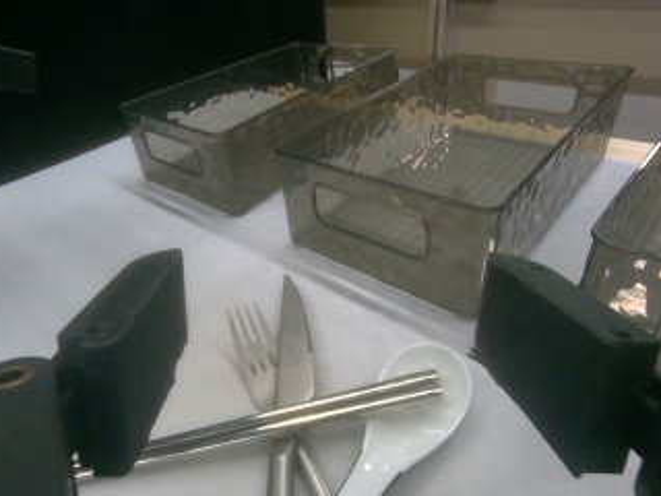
### What's nearer the camera in this picture, the fork seen at (253, 335) or the point at (255, 234)?
the fork seen at (253, 335)

### The point at (579, 350) — depth (metres)?
about 0.069 m

### how far is the fork seen at (253, 335) from the point at (298, 110) in real life
Measure in metres.
about 0.216 m

### distance camera the point at (298, 110)
Measure in metres.
about 0.395 m

### Could you tell me how far apart the point at (385, 29) and the point at (255, 234) really are (metres)?
about 1.520 m

### The point at (500, 125) — depth (metres)?
about 0.464 m

### which of the point at (659, 263) and the point at (436, 189) does the camera see from farther away
the point at (436, 189)

